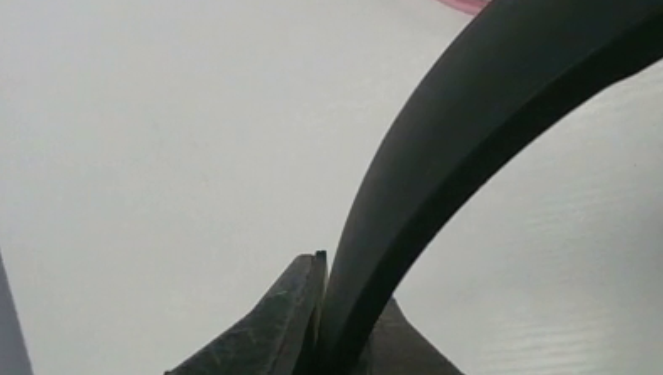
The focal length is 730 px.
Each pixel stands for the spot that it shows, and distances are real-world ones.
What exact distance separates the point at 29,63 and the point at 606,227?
1.262 feet

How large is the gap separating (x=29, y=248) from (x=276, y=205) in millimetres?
216

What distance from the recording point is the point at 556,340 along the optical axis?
1.107 feet

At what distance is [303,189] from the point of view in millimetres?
399

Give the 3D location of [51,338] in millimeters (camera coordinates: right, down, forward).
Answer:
(-197, 107, 522)

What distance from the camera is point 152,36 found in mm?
440

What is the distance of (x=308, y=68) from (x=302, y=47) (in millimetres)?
11

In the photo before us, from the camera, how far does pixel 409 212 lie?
7.9cm

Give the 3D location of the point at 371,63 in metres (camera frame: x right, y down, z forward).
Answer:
(0.020, -0.063, 0.369)

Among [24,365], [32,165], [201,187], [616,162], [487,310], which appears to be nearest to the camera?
[616,162]

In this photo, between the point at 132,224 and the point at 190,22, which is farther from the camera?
the point at 132,224

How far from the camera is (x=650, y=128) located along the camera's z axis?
304 mm

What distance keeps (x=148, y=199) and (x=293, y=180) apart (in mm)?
108

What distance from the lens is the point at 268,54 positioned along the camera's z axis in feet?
1.310

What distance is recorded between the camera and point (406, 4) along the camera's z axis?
0.355 meters

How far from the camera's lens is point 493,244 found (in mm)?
347

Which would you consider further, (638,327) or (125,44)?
(125,44)

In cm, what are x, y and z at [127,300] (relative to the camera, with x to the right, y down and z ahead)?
(-13.2, 7.3, 47.9)

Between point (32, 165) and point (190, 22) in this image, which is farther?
point (32, 165)

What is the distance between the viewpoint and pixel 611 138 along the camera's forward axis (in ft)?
1.027

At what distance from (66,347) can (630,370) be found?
37.3 centimetres

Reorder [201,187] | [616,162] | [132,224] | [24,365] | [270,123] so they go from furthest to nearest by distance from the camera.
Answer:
[24,365] > [132,224] > [201,187] > [270,123] > [616,162]

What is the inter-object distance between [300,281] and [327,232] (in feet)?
0.884
